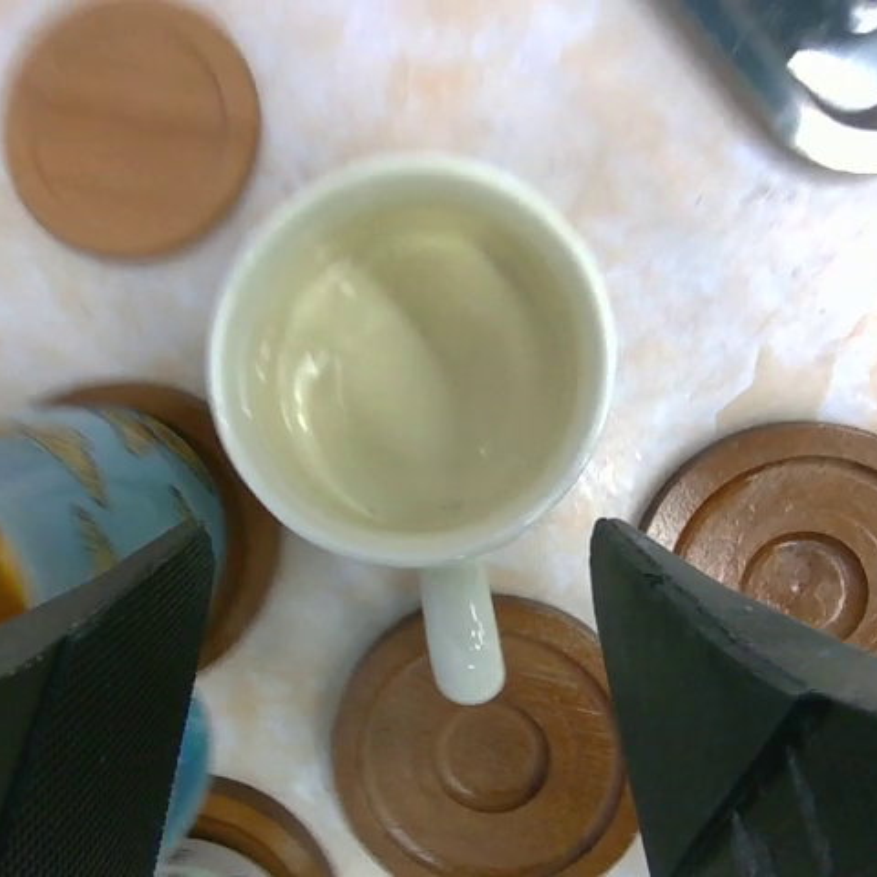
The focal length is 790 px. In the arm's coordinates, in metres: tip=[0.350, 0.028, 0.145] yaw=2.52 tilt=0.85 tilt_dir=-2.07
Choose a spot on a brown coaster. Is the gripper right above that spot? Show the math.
Brown coaster: pixel (810, 512)
Where the gripper would land: (424, 516)
Offset right in the picture: about 0.115 m
Offset up in the picture: about -0.008 m
Picture right, in the arm's axes = (cos(yaw), sin(yaw)) = (cos(2.52), sin(2.52)) = (-0.813, 0.582)
Picture up, in the arm's axes = (-sin(yaw), cos(yaw)) = (-0.582, -0.813)
Move = offset right * picture right + offset up * picture up = 0.115 * (-0.813, 0.582) + (-0.008) * (-0.582, -0.813) = (-0.089, 0.073) m
Target = tip + move = (0.350, 0.028) + (-0.089, 0.073) = (0.261, 0.101) m
Distance to move = sqrt((-0.089)^2 + 0.073^2) = 0.115 m
Lined up (within 0.02 m)? 0.115 >= 0.02, so no
